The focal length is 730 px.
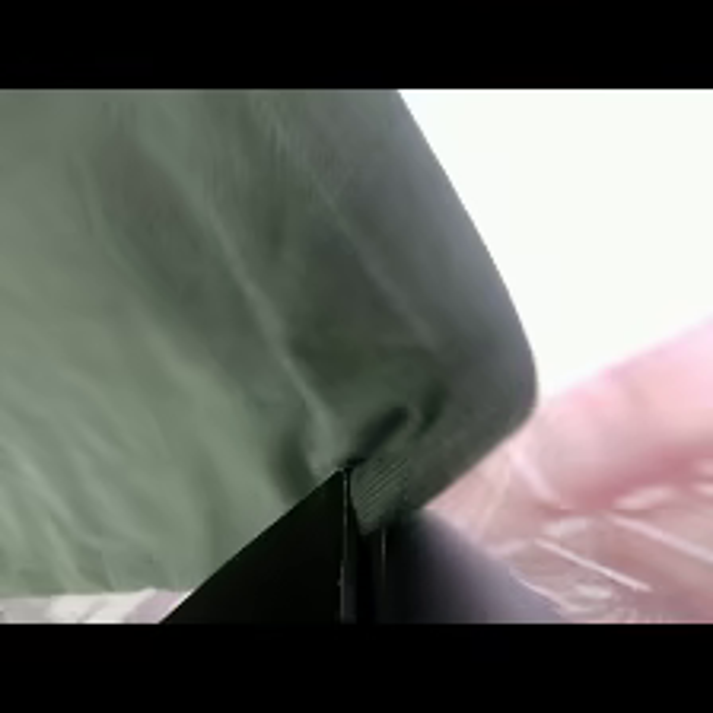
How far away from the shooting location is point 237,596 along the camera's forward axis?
10.9 centimetres

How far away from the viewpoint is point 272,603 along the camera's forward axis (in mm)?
106
